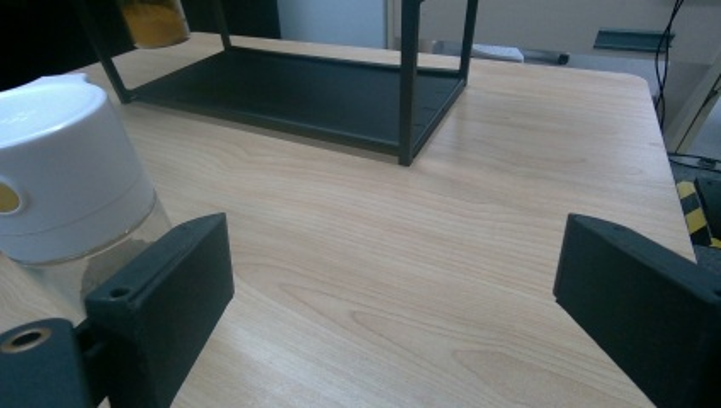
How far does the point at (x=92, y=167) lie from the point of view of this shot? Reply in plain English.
The camera sees the point at (x=92, y=167) at a depth of 0.132 meters.

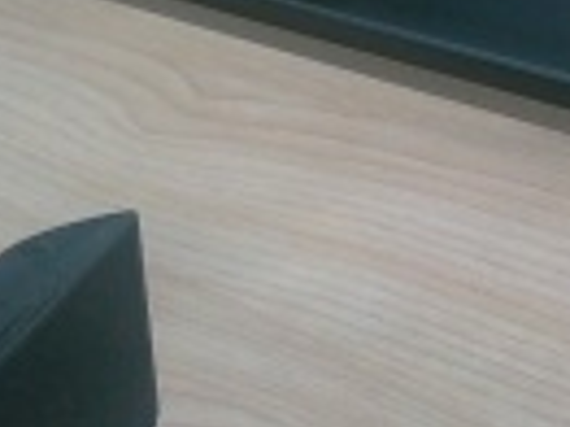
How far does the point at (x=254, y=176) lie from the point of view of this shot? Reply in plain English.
The camera sees the point at (x=254, y=176) at a depth of 0.297 meters.

